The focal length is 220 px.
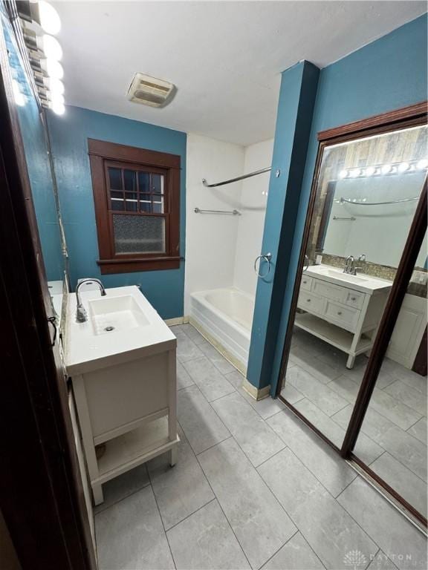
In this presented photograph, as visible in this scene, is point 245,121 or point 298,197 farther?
point 245,121

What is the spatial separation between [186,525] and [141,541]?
8.5 inches

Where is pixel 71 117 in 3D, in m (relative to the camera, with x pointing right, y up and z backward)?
(-1.23, 1.45, -1.91)

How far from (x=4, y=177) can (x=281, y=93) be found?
1634mm

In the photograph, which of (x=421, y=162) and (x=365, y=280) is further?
(x=365, y=280)

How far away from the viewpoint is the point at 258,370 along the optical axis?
1.82 m

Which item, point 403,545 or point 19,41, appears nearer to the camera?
point 19,41

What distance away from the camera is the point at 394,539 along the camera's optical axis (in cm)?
108

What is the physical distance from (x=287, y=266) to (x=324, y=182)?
23.0 inches

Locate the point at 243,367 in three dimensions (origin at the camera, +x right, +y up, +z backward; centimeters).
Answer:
(29, -82, -217)

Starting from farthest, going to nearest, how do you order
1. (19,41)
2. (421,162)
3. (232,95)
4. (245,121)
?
(245,121) → (232,95) → (421,162) → (19,41)

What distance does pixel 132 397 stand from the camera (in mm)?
1120

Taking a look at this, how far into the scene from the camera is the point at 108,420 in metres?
1.08

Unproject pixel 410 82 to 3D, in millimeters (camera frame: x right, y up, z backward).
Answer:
(872, 898, -976)

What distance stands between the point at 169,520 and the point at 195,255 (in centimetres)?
237

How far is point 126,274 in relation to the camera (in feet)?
8.21

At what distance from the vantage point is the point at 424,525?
1117mm

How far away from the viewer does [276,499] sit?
47.8 inches

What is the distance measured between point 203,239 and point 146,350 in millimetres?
2033

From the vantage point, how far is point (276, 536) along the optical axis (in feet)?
3.53

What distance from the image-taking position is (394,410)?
5.15 ft

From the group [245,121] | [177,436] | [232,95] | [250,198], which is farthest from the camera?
[250,198]

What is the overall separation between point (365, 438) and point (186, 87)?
8.94ft
